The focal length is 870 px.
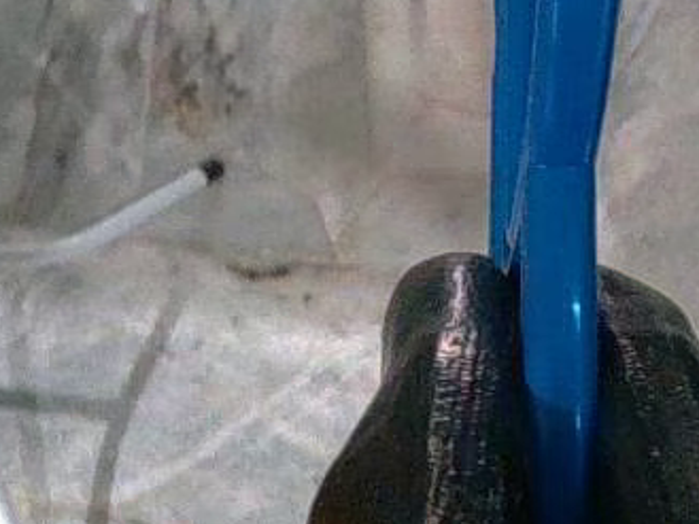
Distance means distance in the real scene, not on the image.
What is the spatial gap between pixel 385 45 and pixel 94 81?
400 mm

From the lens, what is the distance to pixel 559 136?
0.067 meters

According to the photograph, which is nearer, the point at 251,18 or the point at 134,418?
the point at 134,418

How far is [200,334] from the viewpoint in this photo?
0.970 meters

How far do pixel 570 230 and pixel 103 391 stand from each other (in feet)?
3.152

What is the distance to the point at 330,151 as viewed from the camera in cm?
102.4

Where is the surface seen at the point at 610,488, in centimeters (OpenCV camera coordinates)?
(1.9, 1.6, 6.0)

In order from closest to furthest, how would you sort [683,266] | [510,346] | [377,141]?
[510,346] → [683,266] → [377,141]

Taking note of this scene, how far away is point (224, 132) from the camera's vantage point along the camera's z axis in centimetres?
108.7

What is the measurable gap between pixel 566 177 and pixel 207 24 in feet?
3.843

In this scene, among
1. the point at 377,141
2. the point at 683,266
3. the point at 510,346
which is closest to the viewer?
the point at 510,346

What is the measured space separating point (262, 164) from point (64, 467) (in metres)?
0.393

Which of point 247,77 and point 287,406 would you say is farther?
point 247,77

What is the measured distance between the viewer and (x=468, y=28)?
1.046m

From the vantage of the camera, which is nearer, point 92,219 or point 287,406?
point 287,406

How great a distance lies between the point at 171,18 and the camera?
1.205 meters

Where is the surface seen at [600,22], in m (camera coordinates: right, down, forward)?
(0.019, -0.018, 0.064)

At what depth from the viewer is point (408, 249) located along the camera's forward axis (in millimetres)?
936

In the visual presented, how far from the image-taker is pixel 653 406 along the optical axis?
0.063 meters

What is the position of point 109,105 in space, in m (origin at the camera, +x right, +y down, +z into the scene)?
(-0.306, -0.204, 1.168)

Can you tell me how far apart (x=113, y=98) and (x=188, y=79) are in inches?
4.09

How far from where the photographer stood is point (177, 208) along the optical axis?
1.055 meters

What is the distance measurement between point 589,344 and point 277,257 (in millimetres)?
922
